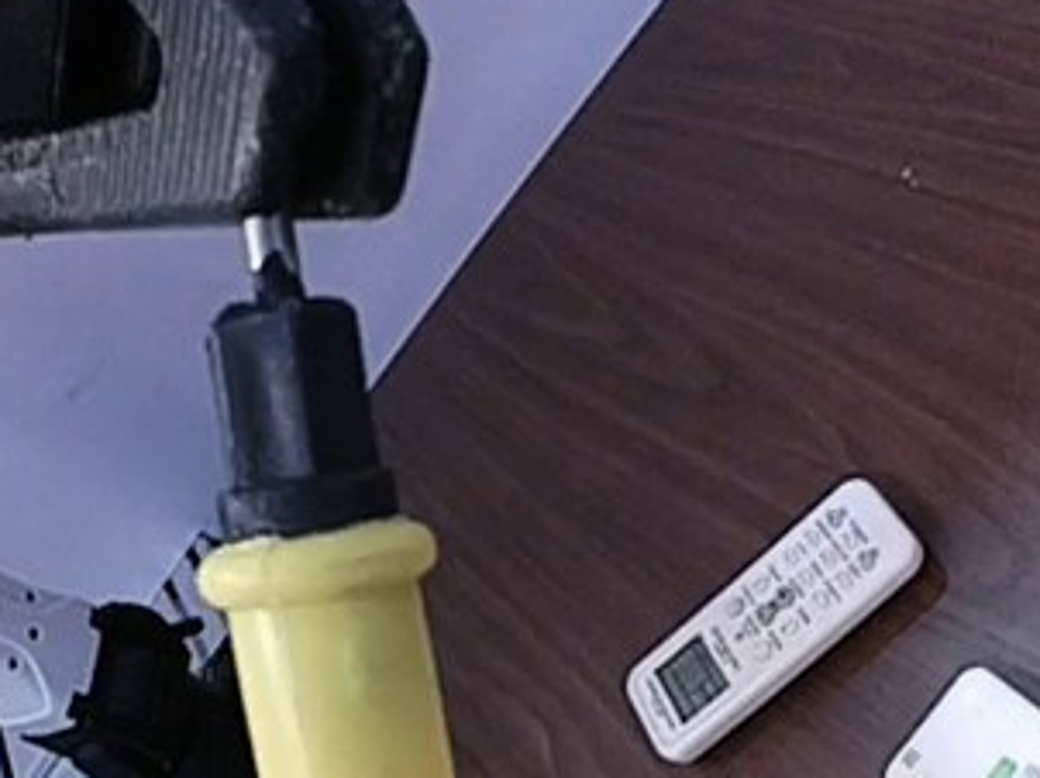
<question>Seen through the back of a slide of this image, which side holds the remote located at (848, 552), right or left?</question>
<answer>Left.</answer>
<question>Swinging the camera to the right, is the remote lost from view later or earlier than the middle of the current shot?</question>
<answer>Later.</answer>
